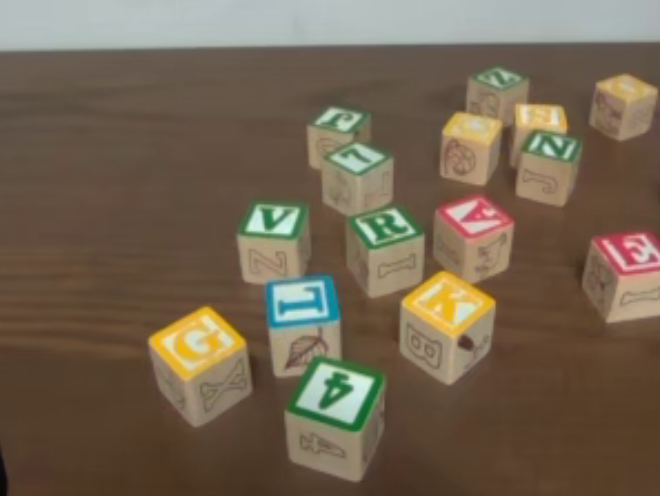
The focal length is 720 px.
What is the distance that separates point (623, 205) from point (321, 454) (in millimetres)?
241

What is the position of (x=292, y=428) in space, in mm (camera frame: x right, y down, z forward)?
(-14, 66, 272)

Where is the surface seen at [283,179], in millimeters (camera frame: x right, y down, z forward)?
(-29, -43, 443)

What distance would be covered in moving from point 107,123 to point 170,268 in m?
0.18

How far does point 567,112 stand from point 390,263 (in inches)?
9.02

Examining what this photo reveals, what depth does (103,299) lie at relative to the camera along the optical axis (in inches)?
14.30

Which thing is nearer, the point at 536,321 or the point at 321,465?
the point at 321,465

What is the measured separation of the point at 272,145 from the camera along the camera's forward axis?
18.71 inches

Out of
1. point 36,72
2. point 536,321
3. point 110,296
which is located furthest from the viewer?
point 36,72

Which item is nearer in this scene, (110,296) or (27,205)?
(110,296)

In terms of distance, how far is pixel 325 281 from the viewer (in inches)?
12.69

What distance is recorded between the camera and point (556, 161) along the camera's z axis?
396 millimetres

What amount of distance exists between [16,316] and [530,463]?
24.6cm

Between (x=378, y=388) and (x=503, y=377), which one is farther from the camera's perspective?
(x=503, y=377)

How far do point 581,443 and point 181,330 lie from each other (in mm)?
166

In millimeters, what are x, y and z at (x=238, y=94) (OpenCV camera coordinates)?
(-68, -115, 537)

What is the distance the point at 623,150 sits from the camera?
0.46 m

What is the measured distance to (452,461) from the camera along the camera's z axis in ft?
0.93

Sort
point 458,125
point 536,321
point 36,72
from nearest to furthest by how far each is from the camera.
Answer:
point 536,321
point 458,125
point 36,72

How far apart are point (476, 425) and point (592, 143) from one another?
246 mm

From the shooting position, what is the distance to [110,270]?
38.0 cm

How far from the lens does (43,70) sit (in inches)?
23.05

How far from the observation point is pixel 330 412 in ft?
0.87
